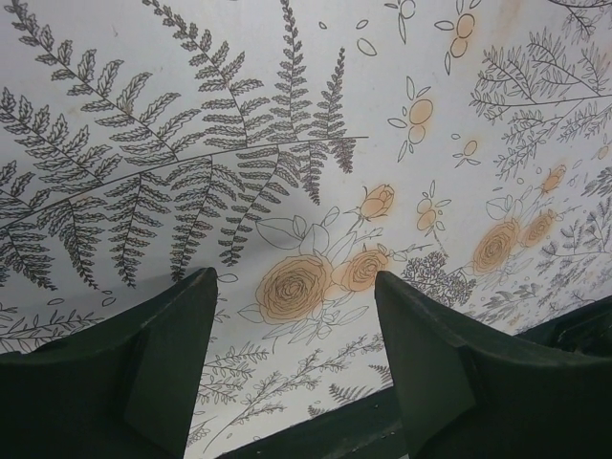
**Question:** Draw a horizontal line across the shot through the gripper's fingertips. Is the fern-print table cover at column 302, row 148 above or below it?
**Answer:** above

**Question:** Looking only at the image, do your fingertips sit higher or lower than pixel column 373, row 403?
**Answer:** higher

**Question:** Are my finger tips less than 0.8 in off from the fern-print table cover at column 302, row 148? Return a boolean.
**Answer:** false

